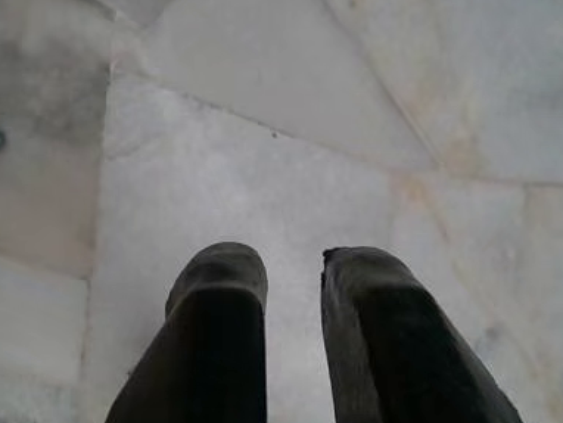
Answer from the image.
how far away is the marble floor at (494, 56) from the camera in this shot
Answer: roughly 68.5 centimeters
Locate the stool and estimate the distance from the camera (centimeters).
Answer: This image doesn't seem to have a stool in it.
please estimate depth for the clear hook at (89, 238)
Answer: I can't answer that: there isn't a clear hook in the photo.
